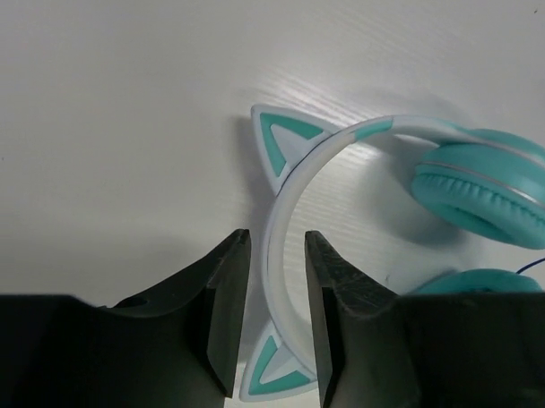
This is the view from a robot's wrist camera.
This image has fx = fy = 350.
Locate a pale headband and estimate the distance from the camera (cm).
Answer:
<289, 202>, 18.2 cm
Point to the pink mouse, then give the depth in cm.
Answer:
not in view
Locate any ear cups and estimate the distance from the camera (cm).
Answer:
<488, 193>, 18.5 cm
